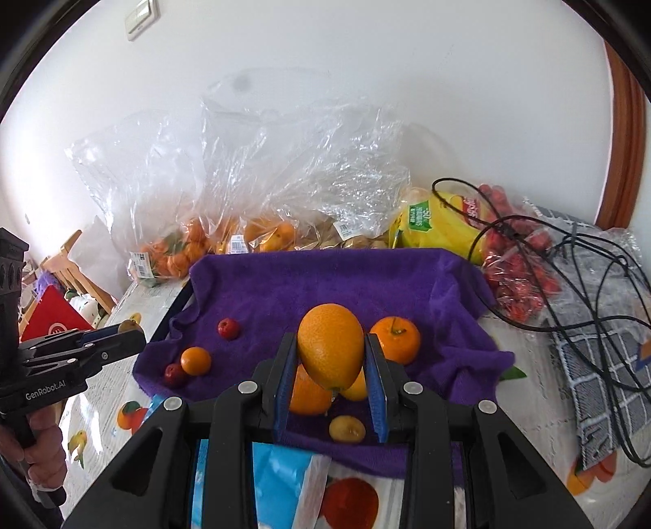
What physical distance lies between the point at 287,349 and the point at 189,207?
0.381 meters

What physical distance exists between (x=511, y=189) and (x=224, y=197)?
42.3cm

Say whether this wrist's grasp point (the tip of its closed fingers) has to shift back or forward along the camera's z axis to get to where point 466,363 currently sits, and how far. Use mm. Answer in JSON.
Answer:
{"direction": "forward", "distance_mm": 25}

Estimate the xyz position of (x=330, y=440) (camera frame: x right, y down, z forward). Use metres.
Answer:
(0.000, 0.125, 0.165)

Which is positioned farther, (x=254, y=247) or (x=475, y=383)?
(x=254, y=247)

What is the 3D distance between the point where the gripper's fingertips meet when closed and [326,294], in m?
0.155

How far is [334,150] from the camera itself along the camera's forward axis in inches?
10.50

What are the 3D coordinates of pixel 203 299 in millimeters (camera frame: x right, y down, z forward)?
(-170, 30, 308)

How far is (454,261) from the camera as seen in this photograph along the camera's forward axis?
228 mm

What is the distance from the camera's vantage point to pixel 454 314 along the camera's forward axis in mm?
189

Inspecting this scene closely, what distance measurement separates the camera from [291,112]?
247 millimetres

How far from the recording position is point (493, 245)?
9.06 inches

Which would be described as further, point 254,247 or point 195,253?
point 195,253

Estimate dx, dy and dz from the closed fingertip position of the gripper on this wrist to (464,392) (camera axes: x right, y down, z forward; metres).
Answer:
(0.094, 0.045, 0.017)

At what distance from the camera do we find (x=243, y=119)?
25.3 centimetres

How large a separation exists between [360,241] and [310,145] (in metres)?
0.130

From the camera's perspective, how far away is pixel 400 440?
2.41 inches

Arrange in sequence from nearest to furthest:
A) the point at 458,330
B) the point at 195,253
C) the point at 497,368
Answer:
the point at 497,368 → the point at 458,330 → the point at 195,253

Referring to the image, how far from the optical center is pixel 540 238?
209 mm

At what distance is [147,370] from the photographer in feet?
0.709

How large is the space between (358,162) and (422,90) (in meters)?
0.148

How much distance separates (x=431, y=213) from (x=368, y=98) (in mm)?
175

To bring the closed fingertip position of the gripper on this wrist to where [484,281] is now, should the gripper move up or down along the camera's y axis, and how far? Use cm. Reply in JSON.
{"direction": "up", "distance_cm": 3.2}

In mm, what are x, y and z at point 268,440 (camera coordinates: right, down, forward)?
(-18, 48, 61)

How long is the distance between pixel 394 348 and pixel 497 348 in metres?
0.100

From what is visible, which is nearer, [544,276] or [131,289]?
[544,276]

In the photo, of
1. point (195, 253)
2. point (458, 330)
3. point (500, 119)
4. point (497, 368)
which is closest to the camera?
point (497, 368)
